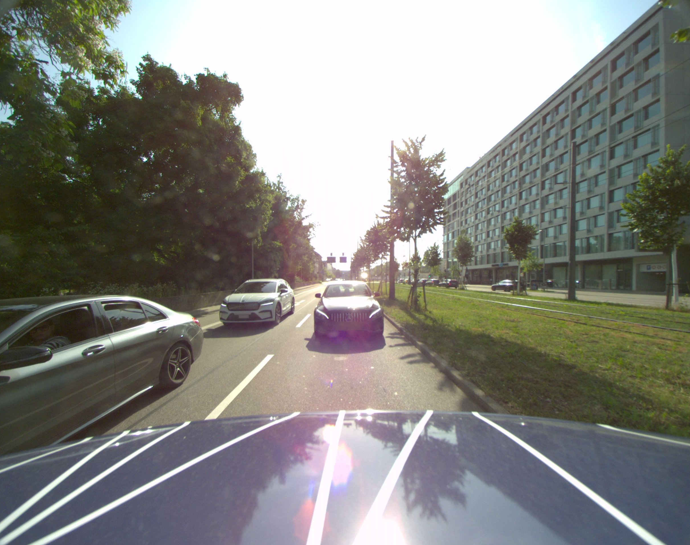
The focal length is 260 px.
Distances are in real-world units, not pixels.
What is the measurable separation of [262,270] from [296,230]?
772cm

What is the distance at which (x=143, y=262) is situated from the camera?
36.9 feet

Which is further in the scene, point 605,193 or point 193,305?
point 605,193

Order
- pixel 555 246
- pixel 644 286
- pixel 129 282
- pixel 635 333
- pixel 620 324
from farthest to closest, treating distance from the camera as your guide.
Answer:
pixel 555 246, pixel 644 286, pixel 129 282, pixel 620 324, pixel 635 333

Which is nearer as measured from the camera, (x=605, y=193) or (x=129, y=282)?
(x=129, y=282)

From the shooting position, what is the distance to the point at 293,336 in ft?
24.5

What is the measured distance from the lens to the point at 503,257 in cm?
5759

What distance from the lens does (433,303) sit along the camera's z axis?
15142mm

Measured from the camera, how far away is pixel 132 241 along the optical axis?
1125 centimetres

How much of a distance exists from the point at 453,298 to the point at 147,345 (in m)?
17.8

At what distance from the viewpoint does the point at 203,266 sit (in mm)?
18545

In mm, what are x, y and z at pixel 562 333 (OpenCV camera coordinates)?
(5770, 1629, 6882)

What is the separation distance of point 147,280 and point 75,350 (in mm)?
10649

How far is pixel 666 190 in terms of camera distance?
1120 centimetres

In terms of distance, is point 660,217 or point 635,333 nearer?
point 635,333

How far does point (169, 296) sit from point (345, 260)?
55427 mm

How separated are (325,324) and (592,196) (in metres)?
48.4

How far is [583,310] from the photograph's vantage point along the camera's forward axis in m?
12.1

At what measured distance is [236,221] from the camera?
16.6 meters

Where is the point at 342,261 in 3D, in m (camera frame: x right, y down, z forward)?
(-0.86, -2.85, 66.03)

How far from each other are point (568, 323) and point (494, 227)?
60267 millimetres

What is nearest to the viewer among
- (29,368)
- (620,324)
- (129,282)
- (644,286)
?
(29,368)

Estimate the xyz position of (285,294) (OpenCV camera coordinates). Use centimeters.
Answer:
(-222, 83, 954)
